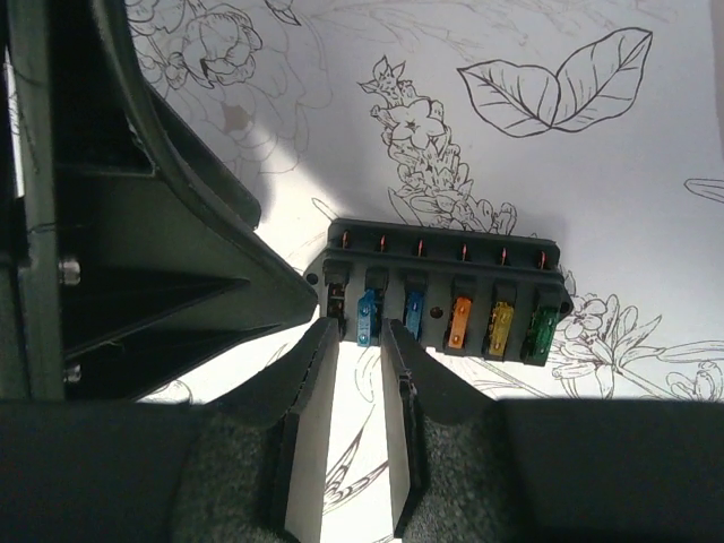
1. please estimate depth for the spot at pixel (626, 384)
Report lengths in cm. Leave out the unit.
20.2
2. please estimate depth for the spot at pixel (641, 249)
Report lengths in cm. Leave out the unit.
18.0
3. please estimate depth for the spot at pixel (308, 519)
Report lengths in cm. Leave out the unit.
8.4
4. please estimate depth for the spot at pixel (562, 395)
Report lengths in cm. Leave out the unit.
20.8
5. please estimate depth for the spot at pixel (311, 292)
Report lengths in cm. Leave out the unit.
14.9
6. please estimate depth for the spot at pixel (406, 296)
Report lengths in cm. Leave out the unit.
16.6
